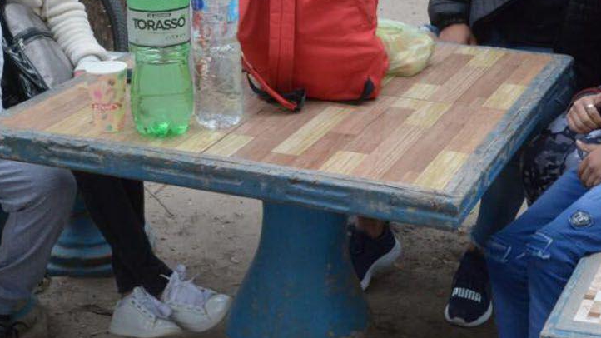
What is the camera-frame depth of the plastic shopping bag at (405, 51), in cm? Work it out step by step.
Opposite edges: (376, 34), (434, 35)
True size across the line of sight ≈ 15.9 cm
Apparent size = √((434 − 376)² + (35 − 34)²) = 58 px
Focal length ≈ 1110 px
Depth = focal length × true size ÷ apparent size = 1110 × 15.9 ÷ 58 = 304.3 cm
